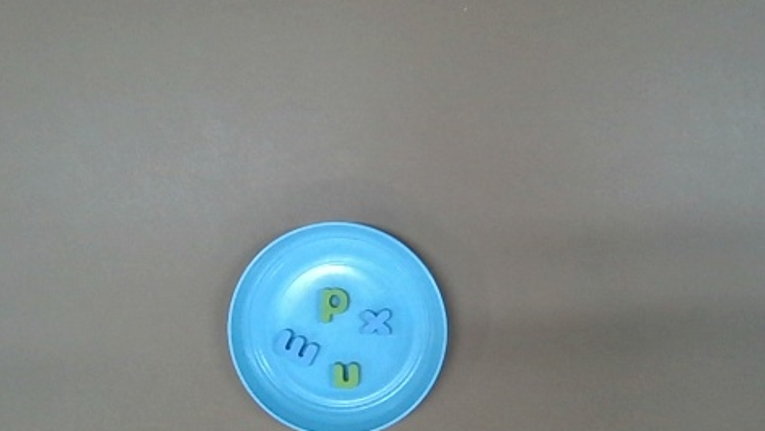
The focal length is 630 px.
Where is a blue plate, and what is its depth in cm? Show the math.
Pixel: (339, 332)
Edges: (229, 329), (446, 329)
Apparent size = 446 - 229 = 217 px
Real size ≈ 19.9 cm
Depth = focal length * real size / apparent size = 630 * 19.9 / 217 = 57.8 cm
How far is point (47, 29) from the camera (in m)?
0.573
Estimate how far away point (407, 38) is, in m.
0.570
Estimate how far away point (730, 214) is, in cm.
58.2
